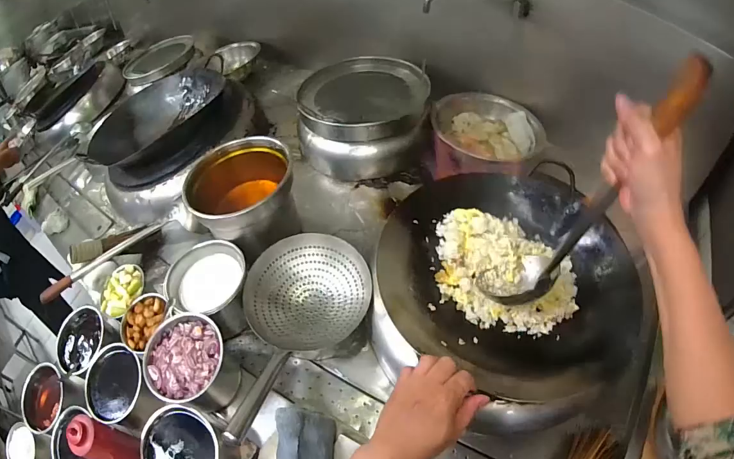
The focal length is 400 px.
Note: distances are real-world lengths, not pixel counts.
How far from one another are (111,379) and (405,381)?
1.883ft

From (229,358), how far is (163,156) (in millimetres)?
564

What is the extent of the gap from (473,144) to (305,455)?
0.832 meters

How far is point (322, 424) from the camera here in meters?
0.550

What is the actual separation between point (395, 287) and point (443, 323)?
0.360 feet

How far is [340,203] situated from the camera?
0.972 m

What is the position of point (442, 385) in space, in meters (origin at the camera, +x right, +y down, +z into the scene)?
(0.078, 0.163, 0.388)

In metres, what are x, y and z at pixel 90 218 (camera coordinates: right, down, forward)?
(-0.896, -0.069, 1.056)

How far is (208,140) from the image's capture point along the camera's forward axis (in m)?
0.953

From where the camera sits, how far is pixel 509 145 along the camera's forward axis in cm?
98.3

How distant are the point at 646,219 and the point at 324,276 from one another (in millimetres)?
567

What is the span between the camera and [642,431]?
20.24 inches

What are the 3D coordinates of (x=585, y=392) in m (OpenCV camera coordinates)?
(0.412, 0.302, 0.619)

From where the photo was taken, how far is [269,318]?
0.726 m

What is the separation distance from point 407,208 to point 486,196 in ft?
0.537

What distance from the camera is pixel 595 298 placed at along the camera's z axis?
611 mm

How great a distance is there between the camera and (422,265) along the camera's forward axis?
0.672 m

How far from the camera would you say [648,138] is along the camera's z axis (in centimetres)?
26.6
